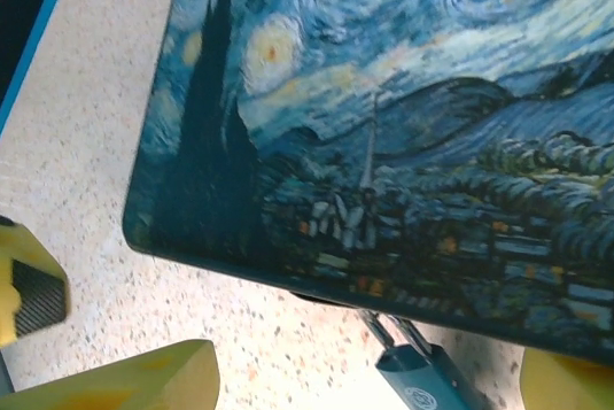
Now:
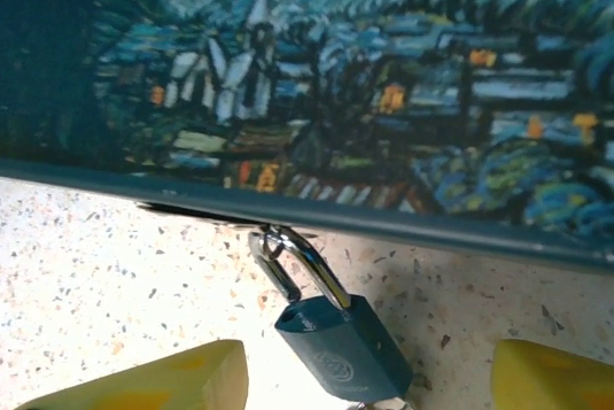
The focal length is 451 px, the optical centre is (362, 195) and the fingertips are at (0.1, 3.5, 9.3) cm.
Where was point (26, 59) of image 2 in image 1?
[214, 192]
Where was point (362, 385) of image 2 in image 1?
out of view
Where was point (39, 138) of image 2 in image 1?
[227, 247]
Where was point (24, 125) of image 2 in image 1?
[216, 237]
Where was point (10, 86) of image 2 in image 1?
[204, 210]
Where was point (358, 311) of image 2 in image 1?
[438, 357]
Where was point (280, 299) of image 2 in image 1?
[379, 346]
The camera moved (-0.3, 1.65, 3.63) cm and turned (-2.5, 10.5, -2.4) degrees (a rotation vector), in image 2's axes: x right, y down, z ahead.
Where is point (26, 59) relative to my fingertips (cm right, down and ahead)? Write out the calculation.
In image 1: (214, 192)
Lens distortion: small
Without the rotation = (214, 192) rotated by (2.5, -10.5, 2.4) degrees = (116, 163)
Shift in y = 163 - 59 = 104 px
Pixels from centre = 163 - 195 = -32 px
Depth = (focal length * move down - pixels from centre * move ahead) / shift = (451 * 1.65 - (-32) * 3.63) / 104 = (744.15 - (-116.16)) / 104 = 860.31 / 104 = 8.3 cm
Right of the camera = (x - centre x) * depth / focal length = (26 - 362) * 8.3 / 451 = -6.2 cm
Down from the camera = (y - centre y) * depth / focal length = (59 - 195) * 8.3 / 451 = -2.5 cm
From the fingertips = (right, down, depth) - fingertips = (-6.2, -2.5, 8.3) - (0.1, 3.5, 9.3) = (-6.3, -6.0, -1.0) cm
If I closed now, would that point be between the fingertips? no
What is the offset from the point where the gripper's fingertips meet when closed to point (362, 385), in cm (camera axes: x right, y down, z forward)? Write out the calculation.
In image 1: out of view, so can't triangulate
Depth by eye ~ 10.2 cm
Right of the camera = (x - centre x) * depth / focal length = (362 - 362) * 10.2 / 451 = 0.0 cm
Down from the camera = (y - centre y) * depth / focal length = (385 - 195) * 10.2 / 451 = 4.3 cm
From the fingertips = (right, down, depth) - fingertips = (0.0, 4.3, 10.2) - (0.1, 3.5, 9.3) = (-0.1, 0.8, 0.9) cm
If I closed now, would that point be between the fingertips? maybe
